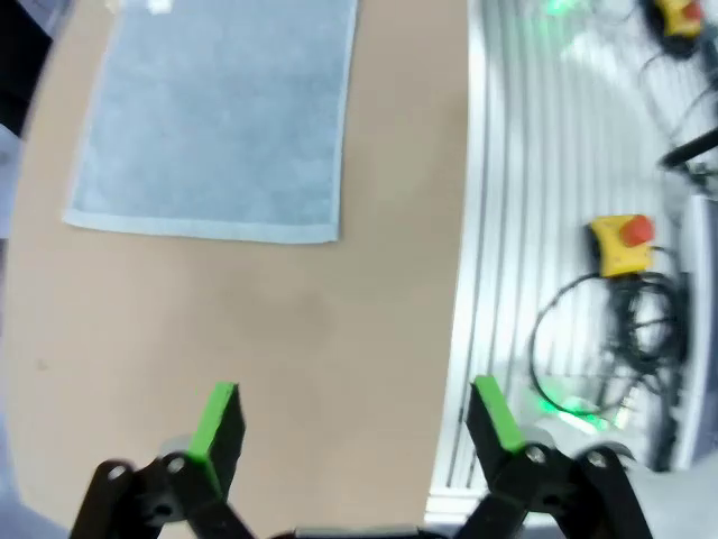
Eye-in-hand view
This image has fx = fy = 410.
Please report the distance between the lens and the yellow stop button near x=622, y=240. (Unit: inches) 18.0 inches
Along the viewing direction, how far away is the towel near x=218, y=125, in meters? 0.405 meters
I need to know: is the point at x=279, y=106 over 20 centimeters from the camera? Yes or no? Yes
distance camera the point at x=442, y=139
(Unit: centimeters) 39.7 centimeters
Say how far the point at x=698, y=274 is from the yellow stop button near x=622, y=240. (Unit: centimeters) 19.4 centimeters
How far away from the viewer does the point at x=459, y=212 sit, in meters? 0.393 meters
